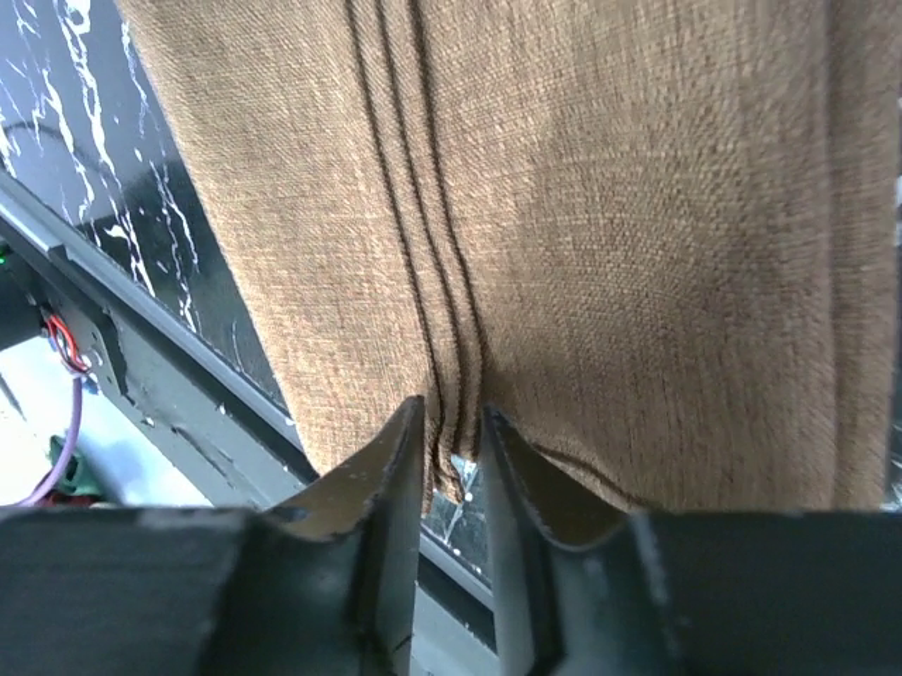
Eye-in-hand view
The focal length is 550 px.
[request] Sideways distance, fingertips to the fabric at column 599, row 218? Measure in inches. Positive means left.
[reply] -1.1
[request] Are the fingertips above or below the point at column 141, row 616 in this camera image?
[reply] above
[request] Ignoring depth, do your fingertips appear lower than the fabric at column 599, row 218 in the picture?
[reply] yes
